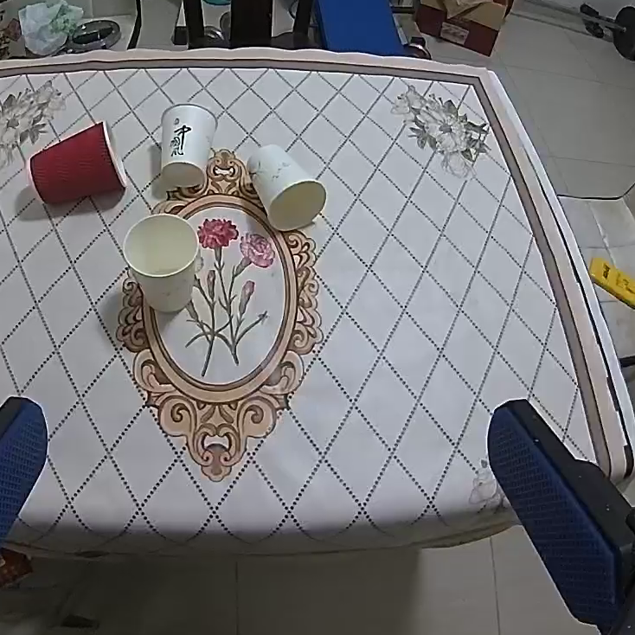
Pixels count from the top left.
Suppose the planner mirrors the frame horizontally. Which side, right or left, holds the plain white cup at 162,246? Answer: Right.
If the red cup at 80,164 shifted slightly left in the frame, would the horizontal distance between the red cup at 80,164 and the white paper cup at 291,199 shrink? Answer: No.
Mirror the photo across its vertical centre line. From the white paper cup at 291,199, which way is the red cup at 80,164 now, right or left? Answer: Right.
